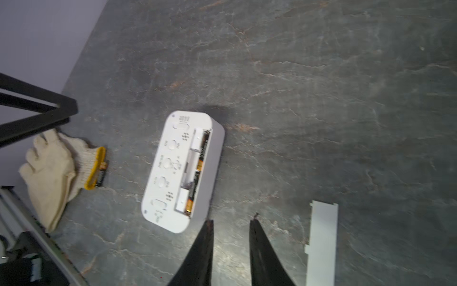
Question: Does a tool sliding straight from the loose battery at pixel column 101, row 176 to the alarm move toward the image's right edge?
A. no
B. yes
Answer: B. yes

Question: A curtain drawn across the picture starting from the right side would cover which first, the thin white cover strip or the alarm?
A. the alarm
B. the thin white cover strip
Answer: B. the thin white cover strip

Question: If the picture were gradually cropped from its right side, which of the loose battery at pixel column 101, row 176 or the thin white cover strip would survive longer?
A. the loose battery
B. the thin white cover strip
Answer: A. the loose battery

Question: If a background remover erased everything farther away than the nearer of the alarm and the loose battery at pixel column 101, row 176, would the alarm survive?
A. no
B. yes
Answer: B. yes

